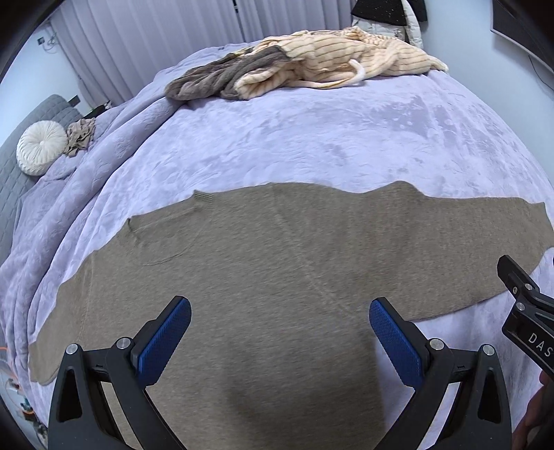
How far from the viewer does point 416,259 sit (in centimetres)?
18.1

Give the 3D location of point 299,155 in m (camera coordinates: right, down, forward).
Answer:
(0.029, -0.110, 0.277)

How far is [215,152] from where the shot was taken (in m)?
0.322

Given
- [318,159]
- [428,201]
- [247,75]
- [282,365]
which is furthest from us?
[247,75]

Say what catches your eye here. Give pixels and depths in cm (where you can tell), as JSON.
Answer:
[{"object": "grey headboard", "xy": [9, 167]}, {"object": "lilac blanket", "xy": [312, 138], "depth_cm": 28.4}, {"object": "round white cushion", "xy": [42, 149]}, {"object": "grey-brown knit", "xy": [222, 76], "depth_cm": 39.1}, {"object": "brown sweater", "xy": [263, 277], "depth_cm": 20.6}, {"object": "small beige crumpled cloth", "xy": [81, 135]}]

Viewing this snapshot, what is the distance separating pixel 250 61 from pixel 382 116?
0.976 feet

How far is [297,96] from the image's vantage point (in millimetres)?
352

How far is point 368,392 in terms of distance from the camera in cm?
13.0

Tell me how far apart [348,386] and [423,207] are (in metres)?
0.203

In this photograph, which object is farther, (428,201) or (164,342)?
(428,201)

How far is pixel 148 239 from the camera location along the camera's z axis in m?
0.264

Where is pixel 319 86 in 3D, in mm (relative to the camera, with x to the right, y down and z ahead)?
(88, -321, 372)

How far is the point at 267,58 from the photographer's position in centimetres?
32.7

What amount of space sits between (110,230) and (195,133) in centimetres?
25.3

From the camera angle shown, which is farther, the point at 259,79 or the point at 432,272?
the point at 259,79

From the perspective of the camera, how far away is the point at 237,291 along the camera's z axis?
0.204 metres

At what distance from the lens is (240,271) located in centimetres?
21.4

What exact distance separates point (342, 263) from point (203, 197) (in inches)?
7.58
